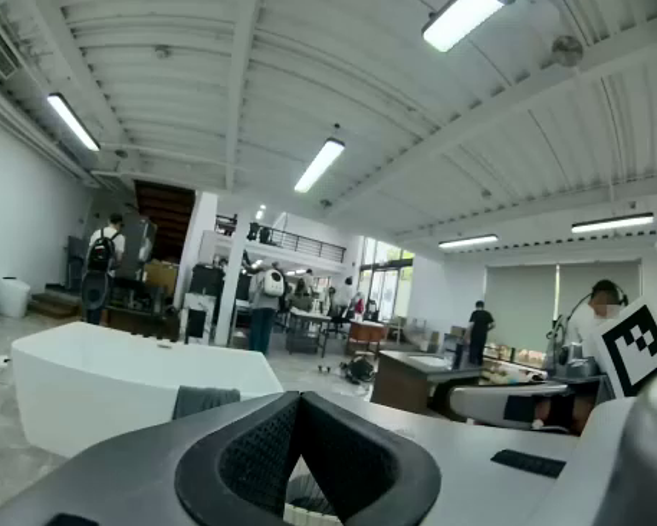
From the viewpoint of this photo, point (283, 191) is 3916 millimetres away.
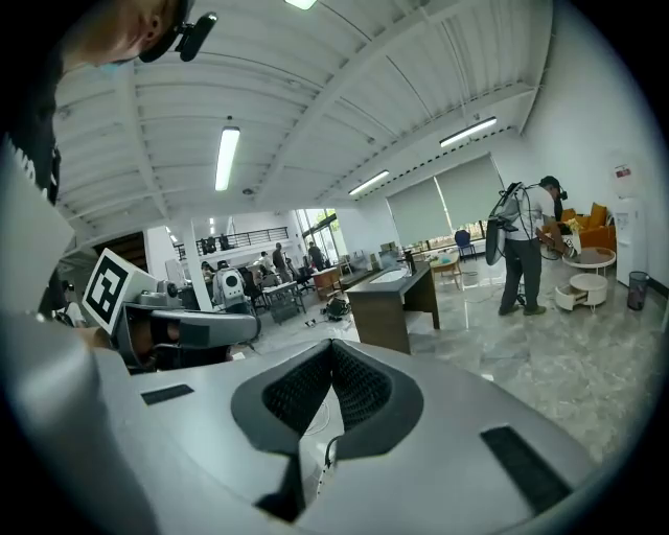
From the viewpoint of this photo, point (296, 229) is 5363 millimetres away.
